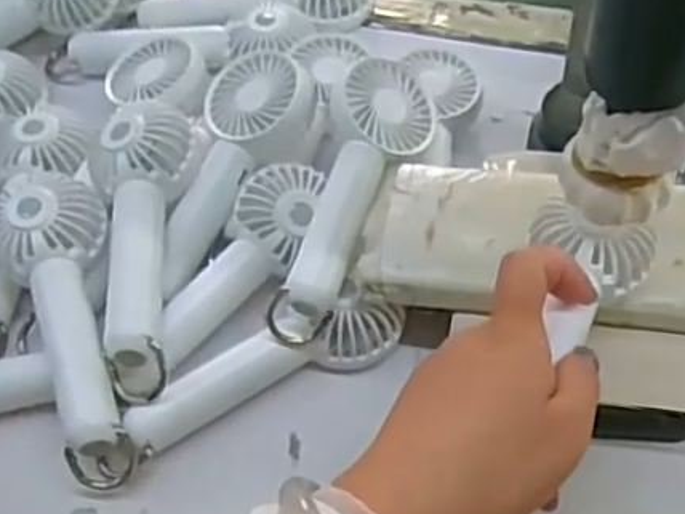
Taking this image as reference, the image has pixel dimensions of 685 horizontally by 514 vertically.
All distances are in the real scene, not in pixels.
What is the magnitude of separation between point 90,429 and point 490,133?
11.36 inches

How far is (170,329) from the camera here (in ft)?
1.51

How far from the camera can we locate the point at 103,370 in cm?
44.5

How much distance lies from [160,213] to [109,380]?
0.09 metres

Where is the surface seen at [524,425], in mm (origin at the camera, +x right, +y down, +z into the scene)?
(64, 59, 322)

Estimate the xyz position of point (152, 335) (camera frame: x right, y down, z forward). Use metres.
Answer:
(-0.089, 0.038, 0.453)

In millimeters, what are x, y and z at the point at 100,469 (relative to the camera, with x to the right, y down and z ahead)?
(-112, 100, 442)

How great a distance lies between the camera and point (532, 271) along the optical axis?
37.0 centimetres

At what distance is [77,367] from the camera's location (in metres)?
0.43

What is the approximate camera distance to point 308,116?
51.1 cm

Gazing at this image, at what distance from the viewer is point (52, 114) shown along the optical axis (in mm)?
553

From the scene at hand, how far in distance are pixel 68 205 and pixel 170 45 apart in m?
0.14

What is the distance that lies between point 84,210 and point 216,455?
5.54 inches

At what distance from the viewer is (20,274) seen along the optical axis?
0.47 meters

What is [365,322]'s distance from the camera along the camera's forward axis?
18.10 inches

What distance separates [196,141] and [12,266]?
4.41 inches

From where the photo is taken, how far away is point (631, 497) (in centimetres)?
41.9

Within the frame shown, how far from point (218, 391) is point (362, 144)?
0.14m
